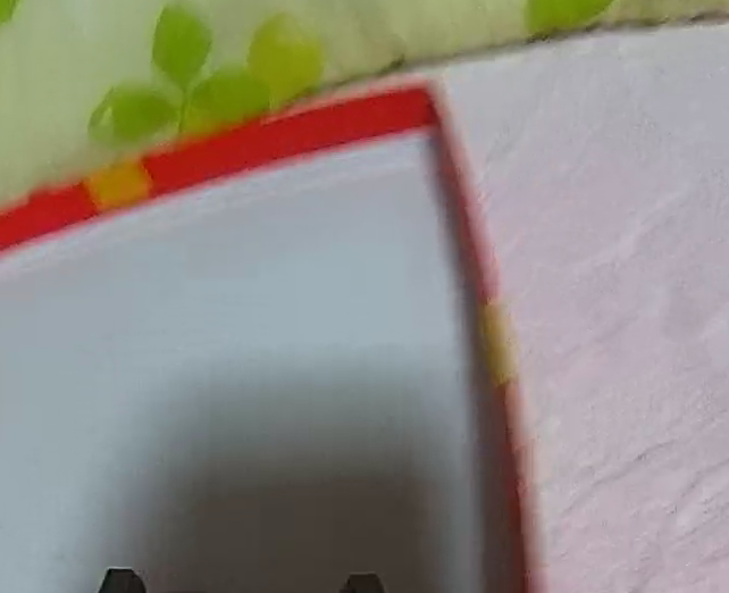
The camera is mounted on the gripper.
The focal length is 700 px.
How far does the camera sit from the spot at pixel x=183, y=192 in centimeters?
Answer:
29.4 cm
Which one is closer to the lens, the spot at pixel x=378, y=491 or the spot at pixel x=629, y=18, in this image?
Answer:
The spot at pixel x=378, y=491
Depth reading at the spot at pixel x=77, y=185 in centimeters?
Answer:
29.4 cm
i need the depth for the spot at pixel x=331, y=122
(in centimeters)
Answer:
28.0 cm
